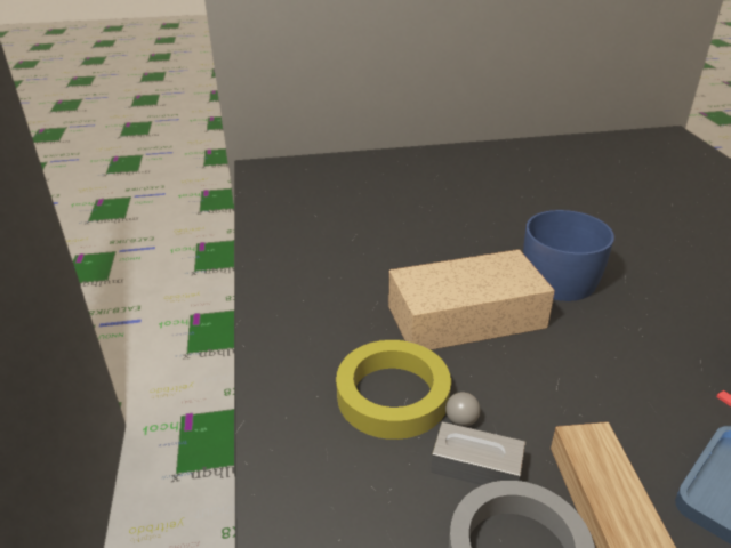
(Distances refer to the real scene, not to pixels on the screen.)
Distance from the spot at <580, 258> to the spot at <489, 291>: 11.4 centimeters
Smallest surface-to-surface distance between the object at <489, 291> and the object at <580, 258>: 1.0 centimeters
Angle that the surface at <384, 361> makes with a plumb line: 0 degrees
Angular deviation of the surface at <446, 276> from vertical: 90 degrees
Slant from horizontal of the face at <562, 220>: 89 degrees
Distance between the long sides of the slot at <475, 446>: 1.8 centimeters
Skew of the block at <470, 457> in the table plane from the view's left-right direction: 18 degrees
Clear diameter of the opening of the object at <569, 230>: 9.2 centimeters
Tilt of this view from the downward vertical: 55 degrees
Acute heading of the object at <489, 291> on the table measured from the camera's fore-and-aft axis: 75 degrees
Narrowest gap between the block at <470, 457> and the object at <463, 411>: 1.3 centimeters
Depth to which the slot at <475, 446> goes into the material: 0.5 centimeters
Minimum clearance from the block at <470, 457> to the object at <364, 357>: 1.5 centimeters
